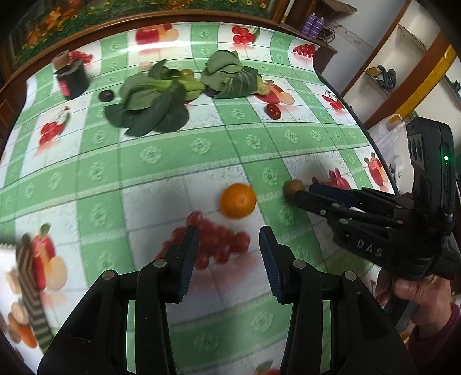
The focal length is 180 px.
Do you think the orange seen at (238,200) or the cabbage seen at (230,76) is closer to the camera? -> The orange is closer to the camera.
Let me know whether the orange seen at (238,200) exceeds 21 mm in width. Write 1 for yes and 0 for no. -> 1
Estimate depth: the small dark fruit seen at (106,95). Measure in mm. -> That's 191 mm.
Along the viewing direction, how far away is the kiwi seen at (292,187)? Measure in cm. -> Estimated at 18.8 cm.
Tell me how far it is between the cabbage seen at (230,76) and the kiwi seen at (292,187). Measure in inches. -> Close to 7.2 in.
